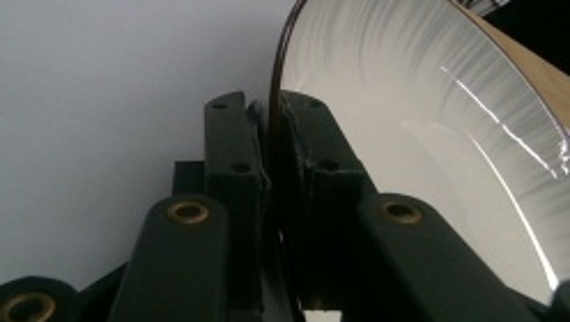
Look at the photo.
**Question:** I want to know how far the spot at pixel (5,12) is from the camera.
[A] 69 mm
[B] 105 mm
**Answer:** B

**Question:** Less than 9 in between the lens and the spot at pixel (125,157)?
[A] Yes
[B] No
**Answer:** A

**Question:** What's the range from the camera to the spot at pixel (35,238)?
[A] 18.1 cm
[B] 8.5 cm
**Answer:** B

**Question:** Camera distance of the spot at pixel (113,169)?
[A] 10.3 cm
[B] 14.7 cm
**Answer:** A

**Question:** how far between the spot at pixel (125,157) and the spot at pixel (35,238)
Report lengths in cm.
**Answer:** 2.5 cm

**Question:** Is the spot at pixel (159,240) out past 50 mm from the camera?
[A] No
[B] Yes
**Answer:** B

